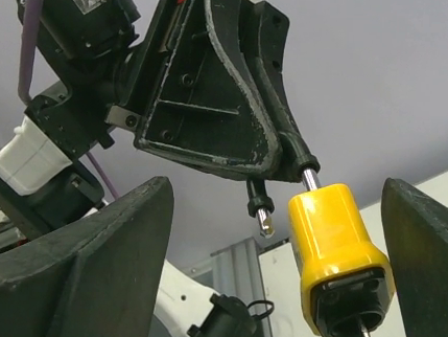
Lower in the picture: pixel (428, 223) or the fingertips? pixel (428, 223)
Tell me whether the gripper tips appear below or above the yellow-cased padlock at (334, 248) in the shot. above
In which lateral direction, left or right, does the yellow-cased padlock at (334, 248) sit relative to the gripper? right
